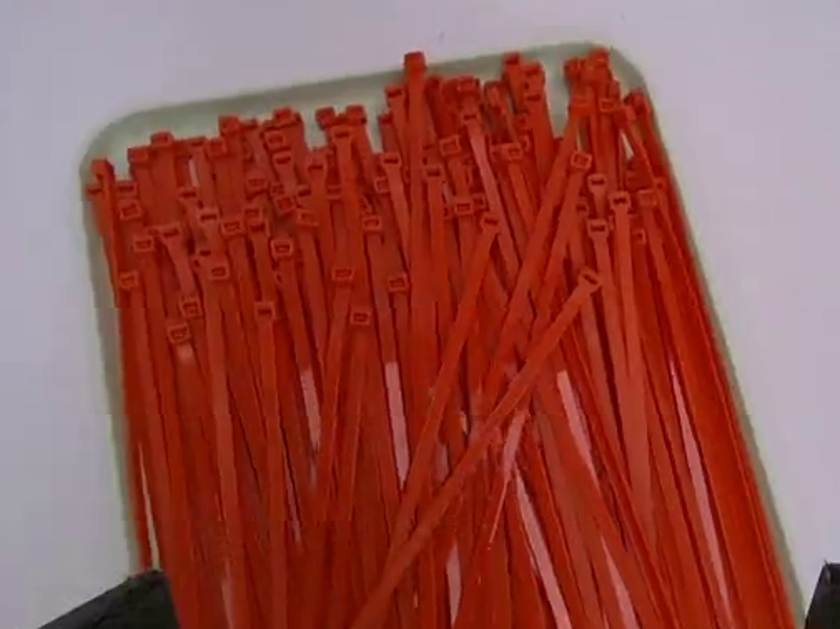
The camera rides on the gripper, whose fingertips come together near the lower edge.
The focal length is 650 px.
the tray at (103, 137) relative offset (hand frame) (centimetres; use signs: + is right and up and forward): [-17.5, 3.8, 23.5]
